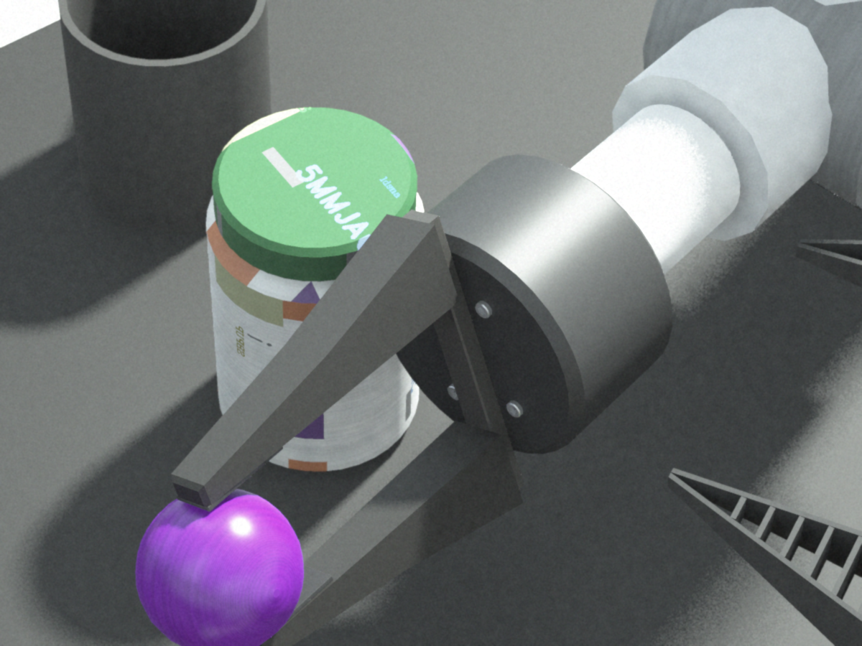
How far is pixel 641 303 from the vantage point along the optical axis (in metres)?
0.64

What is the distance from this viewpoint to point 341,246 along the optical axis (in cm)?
68.6

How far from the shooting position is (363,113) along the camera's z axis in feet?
2.88

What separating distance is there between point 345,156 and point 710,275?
178 mm

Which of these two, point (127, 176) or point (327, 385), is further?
point (127, 176)

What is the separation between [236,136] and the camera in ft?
2.34

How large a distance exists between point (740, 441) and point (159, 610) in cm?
26.9

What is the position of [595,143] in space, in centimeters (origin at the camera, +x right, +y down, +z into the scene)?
(6.2, -6.7, 87.0)

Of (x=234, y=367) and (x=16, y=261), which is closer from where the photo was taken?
(x=234, y=367)

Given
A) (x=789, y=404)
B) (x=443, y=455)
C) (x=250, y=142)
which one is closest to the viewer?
(x=443, y=455)

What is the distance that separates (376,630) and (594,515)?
0.276ft

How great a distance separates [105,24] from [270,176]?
161 mm

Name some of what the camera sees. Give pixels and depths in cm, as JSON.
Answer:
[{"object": "ball", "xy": [220, 572], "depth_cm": 57.2}]

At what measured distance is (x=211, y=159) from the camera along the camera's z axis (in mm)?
812

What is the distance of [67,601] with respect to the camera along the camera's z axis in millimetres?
736

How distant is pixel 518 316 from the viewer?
622 mm

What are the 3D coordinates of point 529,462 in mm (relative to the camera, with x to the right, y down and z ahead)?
(33, 47, 775)

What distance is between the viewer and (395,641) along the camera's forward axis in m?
0.73
